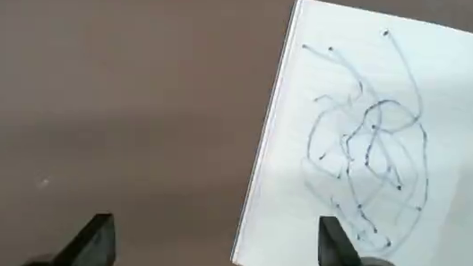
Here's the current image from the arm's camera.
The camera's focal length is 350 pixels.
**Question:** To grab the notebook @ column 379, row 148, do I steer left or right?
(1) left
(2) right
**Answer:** (2)

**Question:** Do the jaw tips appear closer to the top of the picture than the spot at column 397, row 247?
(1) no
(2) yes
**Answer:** (2)

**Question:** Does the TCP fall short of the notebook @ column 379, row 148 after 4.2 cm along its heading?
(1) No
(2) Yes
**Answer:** (2)

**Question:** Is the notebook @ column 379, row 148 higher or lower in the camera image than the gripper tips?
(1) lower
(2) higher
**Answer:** (2)

